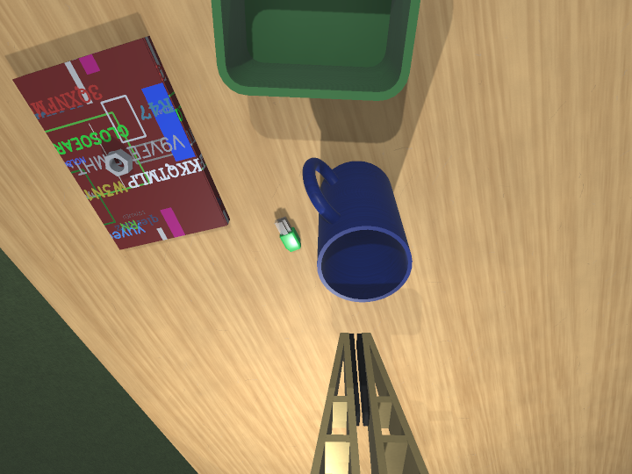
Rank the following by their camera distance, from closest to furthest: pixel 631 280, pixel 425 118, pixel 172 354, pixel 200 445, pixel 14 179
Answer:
pixel 425 118
pixel 14 179
pixel 631 280
pixel 172 354
pixel 200 445

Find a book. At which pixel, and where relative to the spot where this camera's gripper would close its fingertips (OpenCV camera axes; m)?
(132, 122), offset (-0.167, -0.130, 0.211)

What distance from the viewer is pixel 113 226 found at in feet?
1.33

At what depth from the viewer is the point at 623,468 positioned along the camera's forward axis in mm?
637

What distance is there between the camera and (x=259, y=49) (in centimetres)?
32.6

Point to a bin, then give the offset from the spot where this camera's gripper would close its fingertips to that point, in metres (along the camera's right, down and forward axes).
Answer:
(315, 46), offset (-0.013, -0.182, 0.185)

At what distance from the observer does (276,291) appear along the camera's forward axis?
463 millimetres

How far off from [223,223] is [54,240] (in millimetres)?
185

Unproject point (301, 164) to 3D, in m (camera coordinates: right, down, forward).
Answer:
(-0.013, -0.066, 0.381)

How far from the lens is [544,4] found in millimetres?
308

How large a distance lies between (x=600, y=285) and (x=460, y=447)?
323 millimetres

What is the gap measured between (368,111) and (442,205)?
4.65 inches

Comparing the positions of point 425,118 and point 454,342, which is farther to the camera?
point 454,342

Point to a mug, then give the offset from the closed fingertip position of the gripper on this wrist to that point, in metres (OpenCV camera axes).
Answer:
(359,252), offset (0.025, -0.021, 0.230)

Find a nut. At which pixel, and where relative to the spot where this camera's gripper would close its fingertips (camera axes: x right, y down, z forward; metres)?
[116, 168], offset (-0.189, -0.095, 0.228)

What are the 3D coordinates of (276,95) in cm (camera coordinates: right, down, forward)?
(-2.6, -9.1, 26.7)

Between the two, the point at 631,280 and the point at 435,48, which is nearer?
the point at 435,48

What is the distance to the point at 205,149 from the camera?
37.5cm

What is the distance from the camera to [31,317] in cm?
156.7

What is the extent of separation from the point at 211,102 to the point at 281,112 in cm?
6.0

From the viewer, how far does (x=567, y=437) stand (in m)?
0.60

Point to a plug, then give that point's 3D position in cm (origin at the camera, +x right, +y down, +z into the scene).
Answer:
(288, 234), at (-2.7, -0.2, 40.9)
